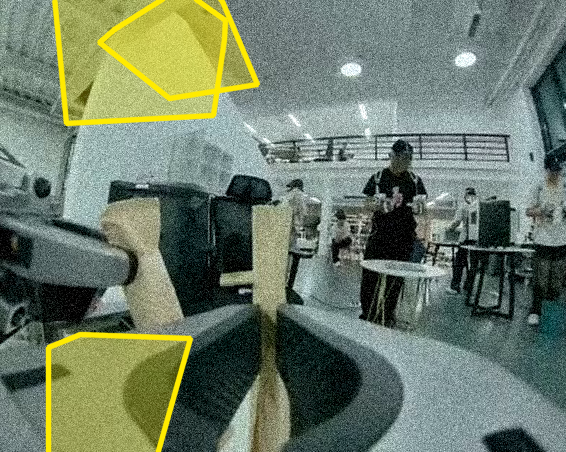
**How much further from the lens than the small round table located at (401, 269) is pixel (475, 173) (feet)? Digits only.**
11

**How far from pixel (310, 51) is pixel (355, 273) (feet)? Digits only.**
19

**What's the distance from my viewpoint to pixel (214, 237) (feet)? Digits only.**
5

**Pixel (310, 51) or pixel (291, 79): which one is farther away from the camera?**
pixel (291, 79)

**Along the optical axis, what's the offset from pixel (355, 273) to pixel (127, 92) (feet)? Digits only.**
-9

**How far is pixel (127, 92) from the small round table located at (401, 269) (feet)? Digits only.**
7

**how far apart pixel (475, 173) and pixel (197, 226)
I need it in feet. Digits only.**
22

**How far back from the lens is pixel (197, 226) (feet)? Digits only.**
5

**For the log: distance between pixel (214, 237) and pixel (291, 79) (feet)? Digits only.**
23

